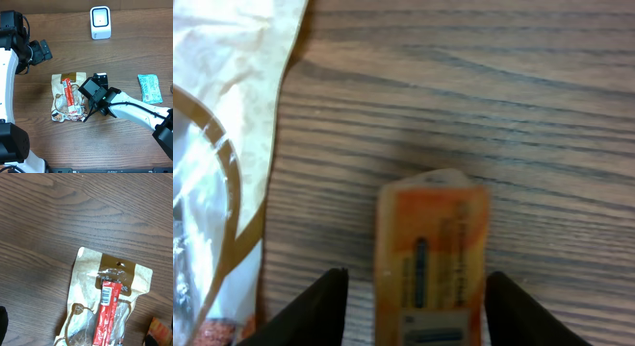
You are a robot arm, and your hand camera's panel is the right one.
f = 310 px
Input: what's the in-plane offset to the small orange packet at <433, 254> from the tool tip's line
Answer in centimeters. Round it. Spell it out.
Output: zero centimetres to the right, two centimetres up
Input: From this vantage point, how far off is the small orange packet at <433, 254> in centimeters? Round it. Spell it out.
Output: eight centimetres
